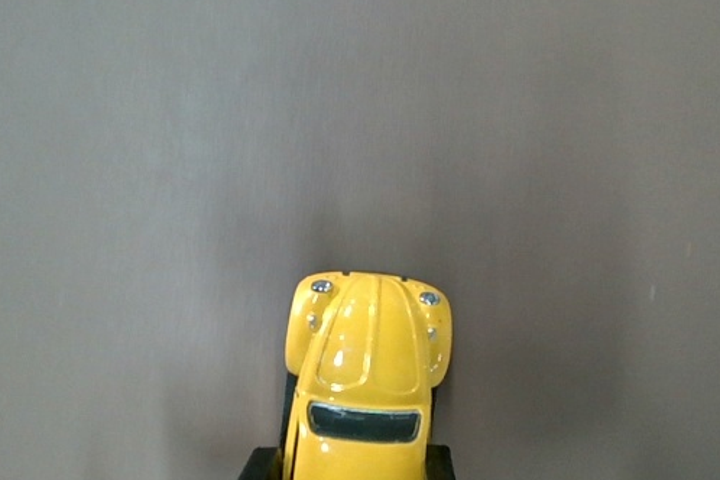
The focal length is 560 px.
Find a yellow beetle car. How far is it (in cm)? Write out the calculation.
Position in the image: (369, 334)
Opposite edges: (286, 435), (425, 448)
Apparent size = √((425 − 286)² + (448 − 435)²) = 140 px
Physical size ≈ 3.5 cm
Depth = focal length × physical size / apparent size = 560 × 3.5 / 140 = 14.0 cm
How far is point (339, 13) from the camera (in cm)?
17.2
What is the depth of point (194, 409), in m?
0.173
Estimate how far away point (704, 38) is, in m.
0.181
